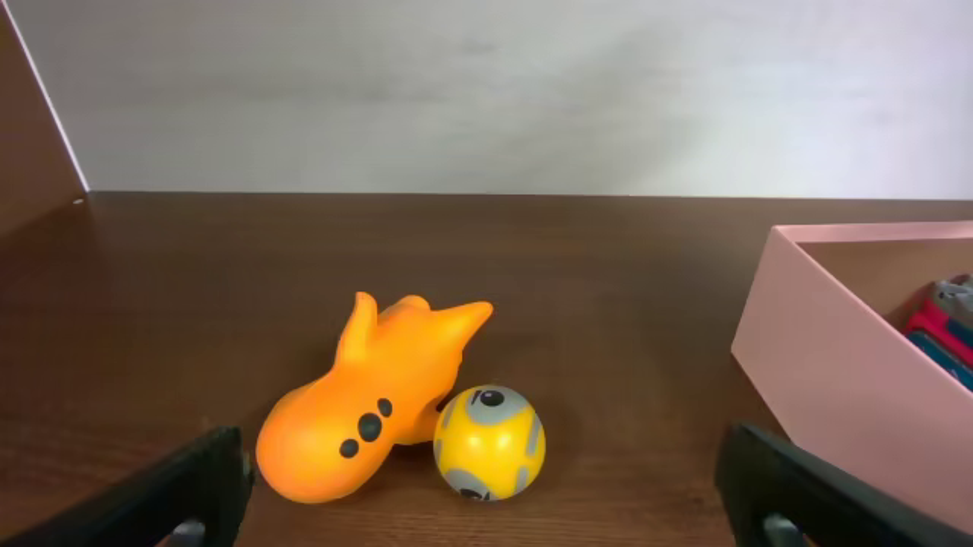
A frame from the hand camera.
Which is closer, the yellow ball at pixel (488, 441) or the orange toy at pixel (362, 411), to the gripper fingertips? Answer: The yellow ball.
